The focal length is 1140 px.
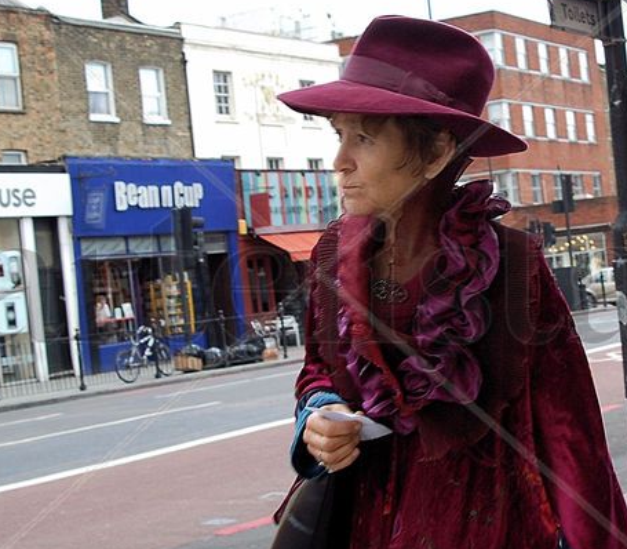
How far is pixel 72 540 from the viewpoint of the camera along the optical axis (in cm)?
752

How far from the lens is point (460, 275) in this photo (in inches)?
82.5

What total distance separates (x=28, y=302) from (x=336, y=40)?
1821 cm

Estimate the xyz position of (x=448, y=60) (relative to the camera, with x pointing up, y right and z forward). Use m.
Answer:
(0.41, 0.26, 2.21)

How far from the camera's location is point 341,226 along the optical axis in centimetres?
232

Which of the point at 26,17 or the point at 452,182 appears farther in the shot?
the point at 26,17

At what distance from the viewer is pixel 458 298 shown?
2.08 metres

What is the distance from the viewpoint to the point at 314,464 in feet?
7.39

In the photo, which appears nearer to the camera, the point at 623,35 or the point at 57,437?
the point at 623,35

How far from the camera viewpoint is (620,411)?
12136 millimetres

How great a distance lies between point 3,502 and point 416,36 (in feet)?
25.5

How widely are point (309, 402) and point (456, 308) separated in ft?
1.22

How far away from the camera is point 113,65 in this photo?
101ft

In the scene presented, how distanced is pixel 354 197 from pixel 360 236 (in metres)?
0.09

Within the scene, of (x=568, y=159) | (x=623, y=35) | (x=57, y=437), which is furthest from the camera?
(x=568, y=159)

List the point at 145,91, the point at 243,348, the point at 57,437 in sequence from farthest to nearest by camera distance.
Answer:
the point at 145,91
the point at 243,348
the point at 57,437

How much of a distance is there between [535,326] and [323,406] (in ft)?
1.42

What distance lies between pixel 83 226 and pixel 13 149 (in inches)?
98.9

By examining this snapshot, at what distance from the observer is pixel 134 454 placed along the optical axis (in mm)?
11470

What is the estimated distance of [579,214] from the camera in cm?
5128

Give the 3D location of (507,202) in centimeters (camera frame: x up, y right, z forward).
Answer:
(14, 38, 221)

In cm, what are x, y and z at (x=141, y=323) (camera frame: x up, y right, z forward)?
(-125, -440, 2925)

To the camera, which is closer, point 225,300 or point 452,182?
point 452,182
